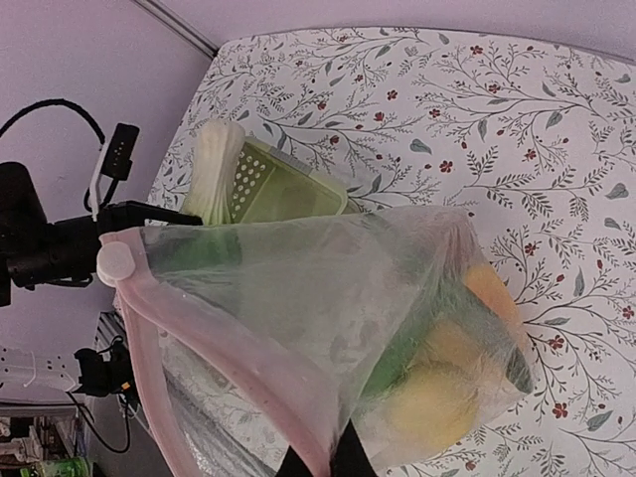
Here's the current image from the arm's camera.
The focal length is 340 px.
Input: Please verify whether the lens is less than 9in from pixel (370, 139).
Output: no
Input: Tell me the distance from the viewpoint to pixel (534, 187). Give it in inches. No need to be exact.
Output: About 13in.
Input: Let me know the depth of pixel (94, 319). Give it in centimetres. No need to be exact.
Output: 72cm from the camera.
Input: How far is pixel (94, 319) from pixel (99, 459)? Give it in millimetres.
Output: I get 395mm.
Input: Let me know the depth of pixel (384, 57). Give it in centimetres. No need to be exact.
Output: Somewhere near 48cm.
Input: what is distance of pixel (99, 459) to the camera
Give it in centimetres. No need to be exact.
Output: 64cm.
